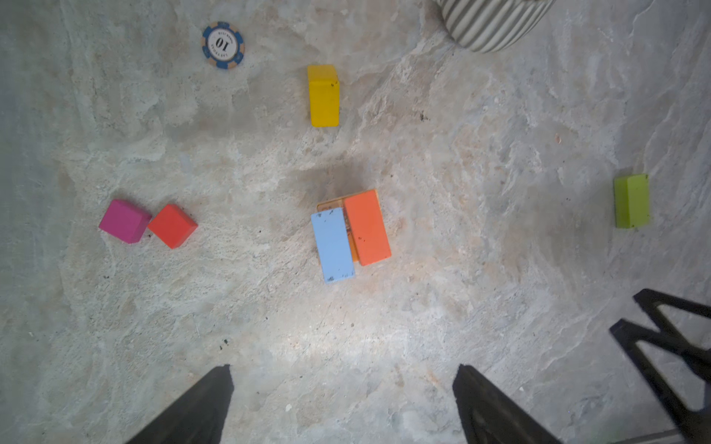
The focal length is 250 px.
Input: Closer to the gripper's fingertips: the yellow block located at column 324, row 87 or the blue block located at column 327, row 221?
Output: The blue block
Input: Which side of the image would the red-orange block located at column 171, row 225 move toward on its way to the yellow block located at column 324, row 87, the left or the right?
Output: Right
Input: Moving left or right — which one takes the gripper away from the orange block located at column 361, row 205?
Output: Left
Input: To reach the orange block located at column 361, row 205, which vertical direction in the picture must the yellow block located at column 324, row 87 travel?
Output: Down
